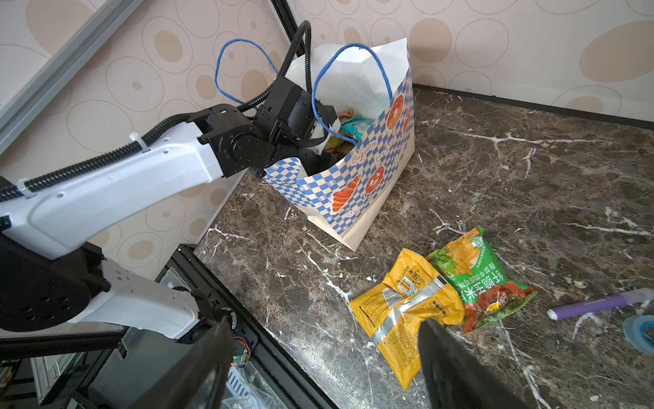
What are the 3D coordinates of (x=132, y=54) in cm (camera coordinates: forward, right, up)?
(48.6, -41.1, 29.4)

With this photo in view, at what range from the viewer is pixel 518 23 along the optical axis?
44.2cm

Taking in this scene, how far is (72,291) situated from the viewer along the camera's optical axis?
9.38 inches

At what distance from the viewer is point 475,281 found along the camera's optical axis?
0.389 m

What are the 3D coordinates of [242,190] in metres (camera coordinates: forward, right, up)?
(0.724, -0.262, 0.037)

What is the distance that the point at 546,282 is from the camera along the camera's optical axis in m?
0.390

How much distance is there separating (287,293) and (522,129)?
0.630 metres

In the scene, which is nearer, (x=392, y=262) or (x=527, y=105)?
(x=392, y=262)

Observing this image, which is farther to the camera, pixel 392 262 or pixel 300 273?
pixel 300 273

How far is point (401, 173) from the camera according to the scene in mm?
554

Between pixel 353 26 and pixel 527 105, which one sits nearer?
pixel 527 105

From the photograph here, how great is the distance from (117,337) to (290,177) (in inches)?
28.97

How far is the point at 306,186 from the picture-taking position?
34.8 cm

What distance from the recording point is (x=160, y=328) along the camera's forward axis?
39.0 centimetres

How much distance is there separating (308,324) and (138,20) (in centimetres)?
69.5

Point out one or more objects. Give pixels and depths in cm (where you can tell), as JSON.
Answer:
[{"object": "black rail", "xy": [269, 354], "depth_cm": 50.4}, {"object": "paper bag", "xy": [357, 191], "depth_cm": 40.3}, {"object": "purple pen-like stick", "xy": [597, 304]}, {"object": "small blue tape roll", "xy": [638, 333]}, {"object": "yellow packet", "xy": [402, 304], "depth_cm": 39.5}]

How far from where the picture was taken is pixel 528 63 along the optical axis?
1.589 feet

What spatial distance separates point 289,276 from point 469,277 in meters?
0.376
